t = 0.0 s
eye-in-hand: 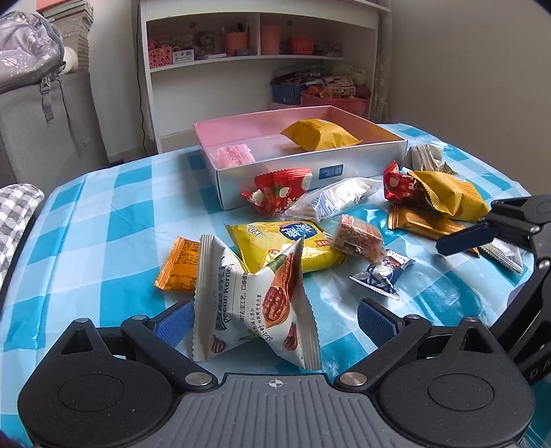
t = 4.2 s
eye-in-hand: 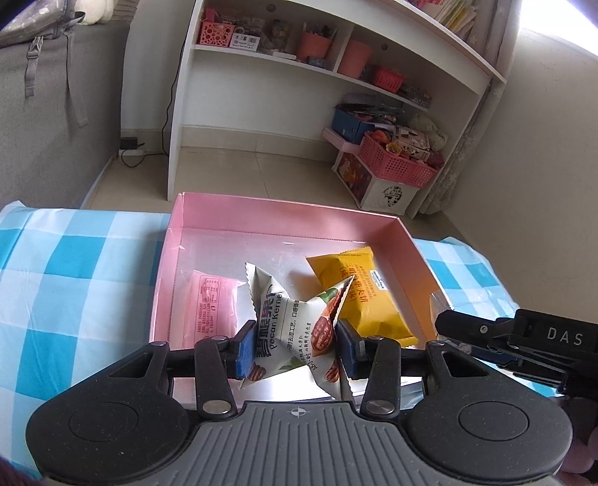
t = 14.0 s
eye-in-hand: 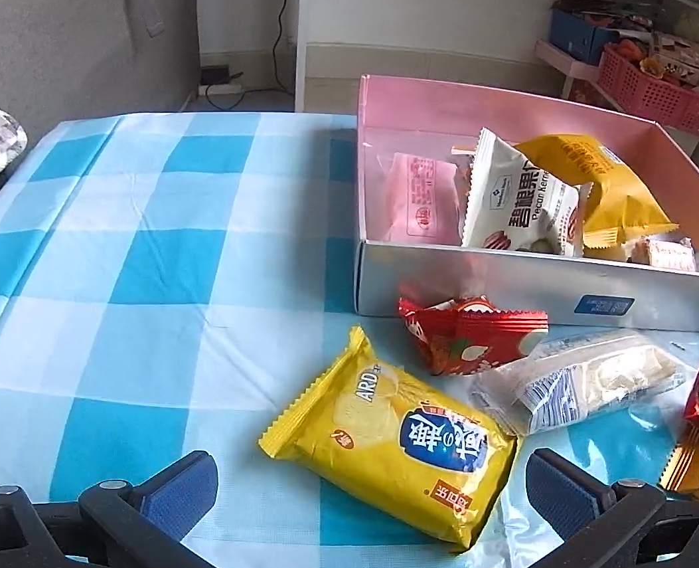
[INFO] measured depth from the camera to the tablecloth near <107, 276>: 24.4cm.
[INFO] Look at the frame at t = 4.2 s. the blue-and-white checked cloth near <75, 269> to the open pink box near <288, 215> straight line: 22.2cm.
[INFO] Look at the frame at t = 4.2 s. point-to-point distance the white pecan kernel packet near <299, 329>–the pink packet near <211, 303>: 9.4cm.
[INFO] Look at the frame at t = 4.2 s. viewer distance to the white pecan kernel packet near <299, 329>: 12.5cm.
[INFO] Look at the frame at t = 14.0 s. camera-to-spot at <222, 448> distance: 18.4cm.
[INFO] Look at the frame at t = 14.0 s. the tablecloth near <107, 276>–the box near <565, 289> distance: 23.3cm.
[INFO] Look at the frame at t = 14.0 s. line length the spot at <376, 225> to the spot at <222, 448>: 13.6cm.
